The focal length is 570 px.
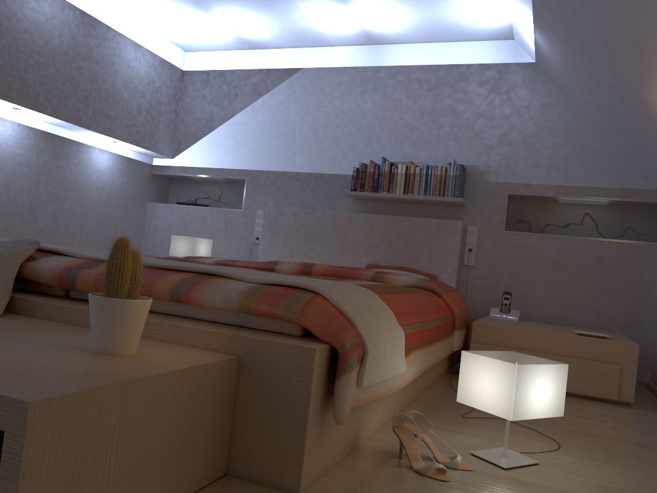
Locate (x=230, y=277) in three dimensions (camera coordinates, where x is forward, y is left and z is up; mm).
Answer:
(1759, 302, -96)

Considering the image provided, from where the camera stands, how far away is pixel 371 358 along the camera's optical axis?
1.60 meters

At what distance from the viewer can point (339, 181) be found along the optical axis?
4.66 metres

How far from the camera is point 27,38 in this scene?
3.75 meters

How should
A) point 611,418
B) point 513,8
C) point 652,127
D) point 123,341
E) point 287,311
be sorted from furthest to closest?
point 513,8
point 652,127
point 611,418
point 287,311
point 123,341

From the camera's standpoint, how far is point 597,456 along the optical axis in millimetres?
2000

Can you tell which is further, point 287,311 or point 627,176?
point 627,176

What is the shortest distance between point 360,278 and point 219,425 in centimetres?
203

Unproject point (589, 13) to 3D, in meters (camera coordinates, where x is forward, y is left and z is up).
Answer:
(2.69, -1.24, 1.10)

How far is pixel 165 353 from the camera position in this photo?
4.58 feet

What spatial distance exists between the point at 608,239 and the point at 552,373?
8.17 ft

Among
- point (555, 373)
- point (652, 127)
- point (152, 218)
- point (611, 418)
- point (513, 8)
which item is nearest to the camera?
point (555, 373)

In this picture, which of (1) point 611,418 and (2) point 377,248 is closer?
(1) point 611,418

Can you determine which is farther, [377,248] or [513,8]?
[377,248]

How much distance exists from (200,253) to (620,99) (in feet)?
10.3

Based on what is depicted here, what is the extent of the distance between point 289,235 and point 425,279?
163 cm

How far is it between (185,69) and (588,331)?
407cm

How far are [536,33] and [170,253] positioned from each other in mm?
3106

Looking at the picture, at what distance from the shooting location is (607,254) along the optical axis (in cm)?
391

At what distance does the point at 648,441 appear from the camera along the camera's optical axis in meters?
2.29

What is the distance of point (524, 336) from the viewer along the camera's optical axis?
10.5 ft

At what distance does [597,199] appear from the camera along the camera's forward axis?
407cm

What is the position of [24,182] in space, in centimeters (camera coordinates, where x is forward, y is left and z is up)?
(409, 219, 46)
